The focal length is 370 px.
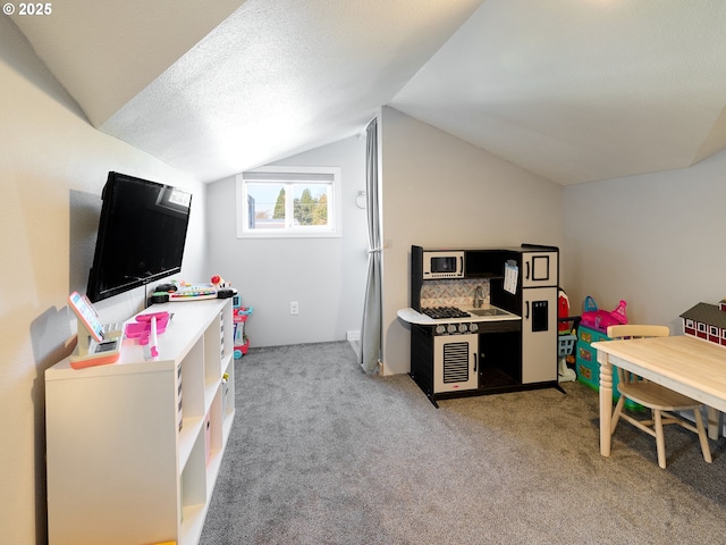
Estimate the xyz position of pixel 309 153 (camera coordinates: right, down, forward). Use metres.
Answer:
(-0.62, -1.37, 4.30)

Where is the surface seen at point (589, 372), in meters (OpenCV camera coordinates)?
(1.95, 0.87, 3.22)

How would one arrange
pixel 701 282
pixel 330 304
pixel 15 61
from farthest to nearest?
pixel 330 304 → pixel 701 282 → pixel 15 61

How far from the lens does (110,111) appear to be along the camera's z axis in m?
1.46

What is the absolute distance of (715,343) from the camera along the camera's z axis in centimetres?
223

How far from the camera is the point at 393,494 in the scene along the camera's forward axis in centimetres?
192

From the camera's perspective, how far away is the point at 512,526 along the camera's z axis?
171cm

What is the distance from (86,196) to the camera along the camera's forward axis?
1.48 m

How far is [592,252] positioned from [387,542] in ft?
9.87

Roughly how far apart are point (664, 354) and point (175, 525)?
8.15ft

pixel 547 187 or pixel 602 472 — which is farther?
pixel 547 187

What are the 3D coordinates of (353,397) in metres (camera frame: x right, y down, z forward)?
(-0.08, 1.03, 3.05)

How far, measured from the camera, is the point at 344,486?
199cm

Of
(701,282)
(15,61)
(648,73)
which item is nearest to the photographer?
(15,61)

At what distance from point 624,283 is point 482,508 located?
2296 millimetres

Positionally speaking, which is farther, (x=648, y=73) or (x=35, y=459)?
(x=648, y=73)

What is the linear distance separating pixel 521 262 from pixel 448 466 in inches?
68.1

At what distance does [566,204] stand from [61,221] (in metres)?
3.92

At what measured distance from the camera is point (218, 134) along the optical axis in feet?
7.47

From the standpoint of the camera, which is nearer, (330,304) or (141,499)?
(141,499)

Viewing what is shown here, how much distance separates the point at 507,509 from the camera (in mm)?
1812

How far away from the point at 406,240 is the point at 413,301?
1.87 feet

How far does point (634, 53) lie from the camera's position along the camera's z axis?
5.84 feet
